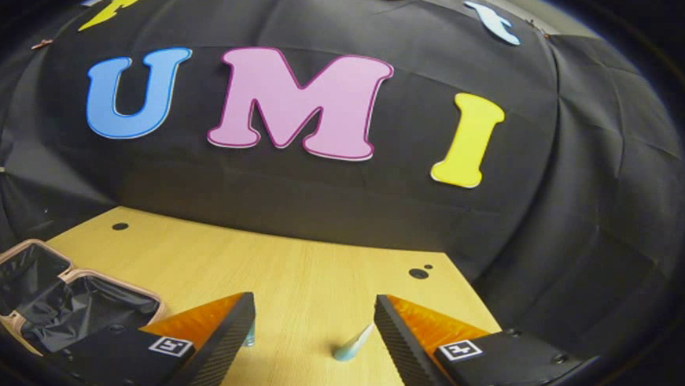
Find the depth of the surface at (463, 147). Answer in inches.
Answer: Somewhere near 21.6 in.
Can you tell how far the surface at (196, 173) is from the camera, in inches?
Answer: About 20.4 in.
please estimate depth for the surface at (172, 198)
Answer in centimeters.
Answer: 54.6 cm.
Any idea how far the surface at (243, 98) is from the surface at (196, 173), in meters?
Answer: Estimated: 0.250 m.
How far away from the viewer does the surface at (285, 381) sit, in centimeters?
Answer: It's roughly 21.6 cm from the lens.
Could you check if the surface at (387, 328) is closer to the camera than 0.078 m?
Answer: No
